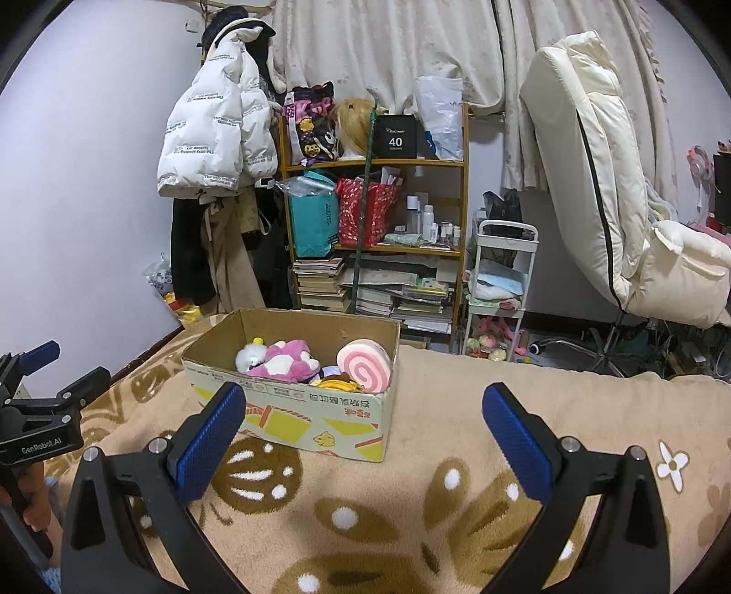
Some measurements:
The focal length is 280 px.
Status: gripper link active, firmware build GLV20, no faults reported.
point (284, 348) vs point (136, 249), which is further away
Point (136, 249).

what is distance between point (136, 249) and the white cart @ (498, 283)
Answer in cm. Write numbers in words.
One hundred forty-five centimetres.

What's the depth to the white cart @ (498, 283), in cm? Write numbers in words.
Eighty-seven centimetres.

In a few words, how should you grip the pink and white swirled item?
Gently, around its sides

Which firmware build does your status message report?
Build GLV20

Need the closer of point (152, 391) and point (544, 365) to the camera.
Point (152, 391).

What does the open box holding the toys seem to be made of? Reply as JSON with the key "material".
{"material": "cardboard"}

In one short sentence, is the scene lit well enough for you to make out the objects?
Yes, the room is lit well enough to see the objects clearly.

